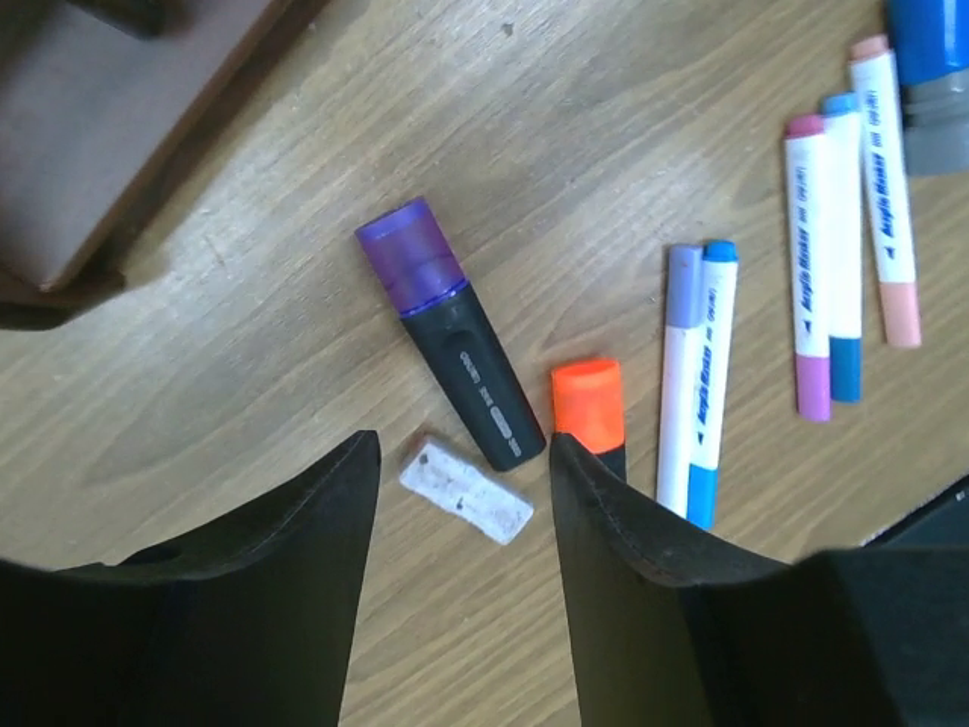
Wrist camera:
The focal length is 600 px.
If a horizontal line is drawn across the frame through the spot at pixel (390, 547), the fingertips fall above it.
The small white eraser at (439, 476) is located 8 cm from the end effector's fingertips.
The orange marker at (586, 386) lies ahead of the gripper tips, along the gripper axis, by 5 cm.
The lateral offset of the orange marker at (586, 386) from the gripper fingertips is 4 cm right.
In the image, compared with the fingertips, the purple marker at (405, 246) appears higher.
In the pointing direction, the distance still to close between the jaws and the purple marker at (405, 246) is 7 cm.
